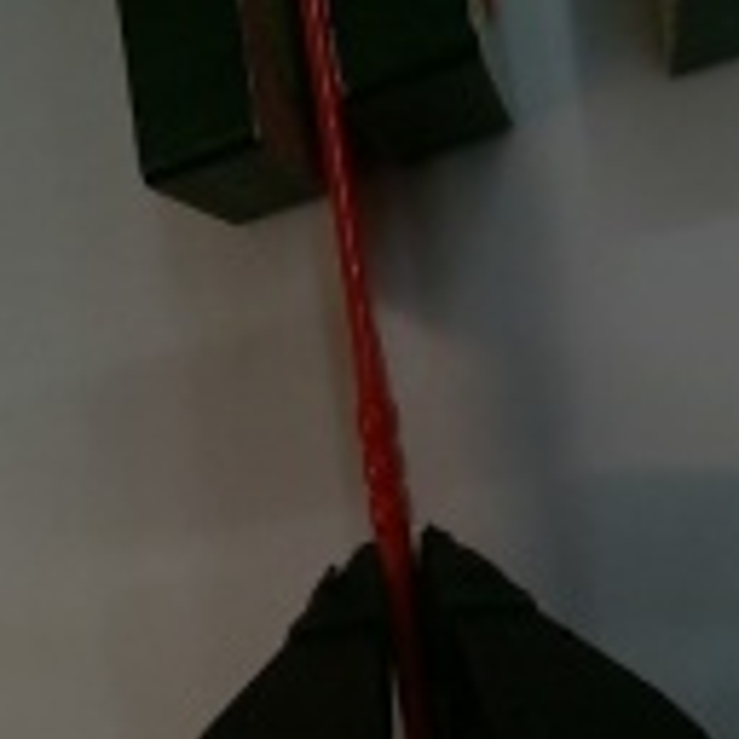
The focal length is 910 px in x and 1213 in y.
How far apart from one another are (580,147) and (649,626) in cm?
6.5

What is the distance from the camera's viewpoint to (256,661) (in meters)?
0.18

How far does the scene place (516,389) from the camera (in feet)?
0.55

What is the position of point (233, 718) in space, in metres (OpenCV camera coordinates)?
(-0.014, 0.026, 0.089)

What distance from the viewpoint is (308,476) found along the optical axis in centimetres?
18.0

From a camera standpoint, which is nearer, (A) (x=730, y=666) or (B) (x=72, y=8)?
(A) (x=730, y=666)

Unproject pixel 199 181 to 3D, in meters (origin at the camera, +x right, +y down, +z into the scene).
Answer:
(-0.027, -0.022, 0.145)

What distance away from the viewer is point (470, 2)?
0.13 metres

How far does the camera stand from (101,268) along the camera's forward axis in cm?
19.6

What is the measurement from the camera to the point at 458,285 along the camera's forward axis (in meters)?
0.17

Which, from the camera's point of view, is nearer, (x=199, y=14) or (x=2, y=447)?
(x=199, y=14)

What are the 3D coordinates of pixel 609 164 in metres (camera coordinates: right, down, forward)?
(0.042, -0.027, 0.163)

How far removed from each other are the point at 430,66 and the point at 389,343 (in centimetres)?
5.2

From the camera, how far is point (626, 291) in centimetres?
16.1

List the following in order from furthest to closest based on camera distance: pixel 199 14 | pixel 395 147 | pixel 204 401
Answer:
pixel 204 401 → pixel 395 147 → pixel 199 14

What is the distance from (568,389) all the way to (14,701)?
0.14 meters

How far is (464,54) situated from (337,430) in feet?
0.22

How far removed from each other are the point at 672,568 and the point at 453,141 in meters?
0.07

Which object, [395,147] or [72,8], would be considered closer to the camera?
[395,147]

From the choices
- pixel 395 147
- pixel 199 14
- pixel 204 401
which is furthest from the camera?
pixel 204 401

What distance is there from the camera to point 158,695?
0.19 m

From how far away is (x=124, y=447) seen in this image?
194 mm
